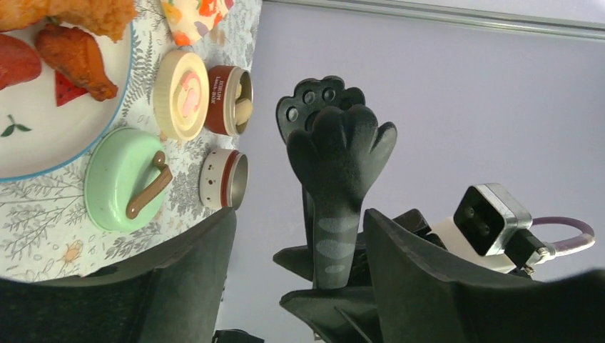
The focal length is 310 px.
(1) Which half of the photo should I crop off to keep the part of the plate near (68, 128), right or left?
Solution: right
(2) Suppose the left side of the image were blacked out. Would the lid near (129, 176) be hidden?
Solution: yes
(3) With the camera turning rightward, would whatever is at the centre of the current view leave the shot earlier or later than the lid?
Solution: later
